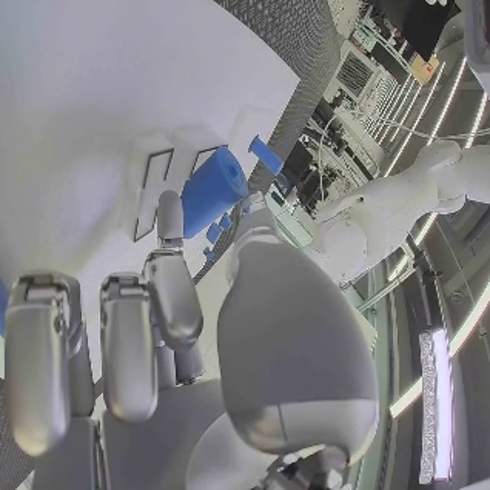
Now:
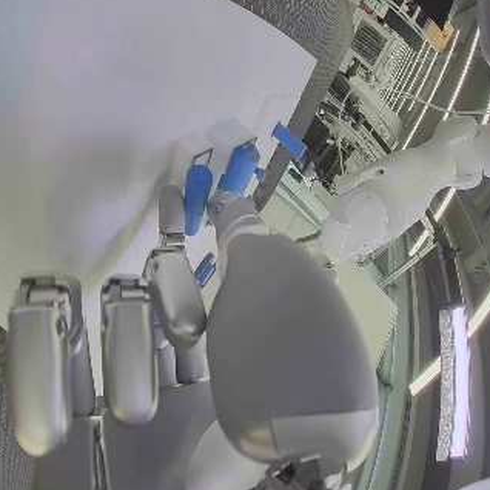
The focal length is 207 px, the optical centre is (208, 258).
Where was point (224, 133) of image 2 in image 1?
[190, 135]
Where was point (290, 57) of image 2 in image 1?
[269, 69]
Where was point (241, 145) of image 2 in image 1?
[207, 151]
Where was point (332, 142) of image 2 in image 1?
[314, 168]
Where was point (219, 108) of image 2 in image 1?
[187, 109]
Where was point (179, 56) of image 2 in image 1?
[139, 44]
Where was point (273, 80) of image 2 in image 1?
[250, 90]
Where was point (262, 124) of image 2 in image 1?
[238, 135]
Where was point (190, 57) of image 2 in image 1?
[152, 48]
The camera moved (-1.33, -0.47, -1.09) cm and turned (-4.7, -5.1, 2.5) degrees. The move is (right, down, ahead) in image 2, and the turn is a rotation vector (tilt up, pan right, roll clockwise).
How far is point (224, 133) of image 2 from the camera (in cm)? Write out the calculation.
In image 1: (190, 135)
Lens distortion: too large to triangulate
Depth ≈ 13.1 cm
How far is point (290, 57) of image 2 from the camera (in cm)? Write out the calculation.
In image 1: (269, 69)
Lens distortion: too large to triangulate
Depth ≈ 15.6 cm
